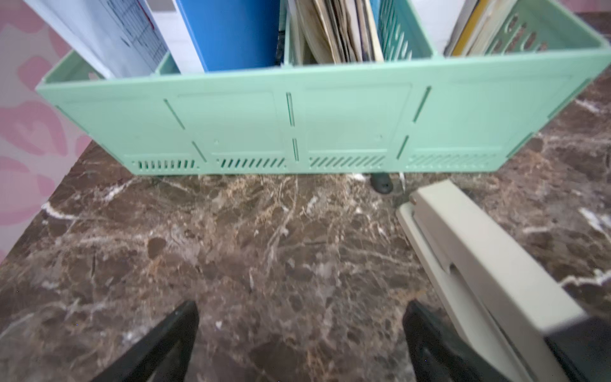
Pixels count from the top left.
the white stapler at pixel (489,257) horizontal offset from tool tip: 4 inches to the right
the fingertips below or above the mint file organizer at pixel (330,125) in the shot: below
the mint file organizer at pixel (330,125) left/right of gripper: right
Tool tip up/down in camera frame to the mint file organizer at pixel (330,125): up
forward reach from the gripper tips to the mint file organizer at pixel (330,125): 3 inches
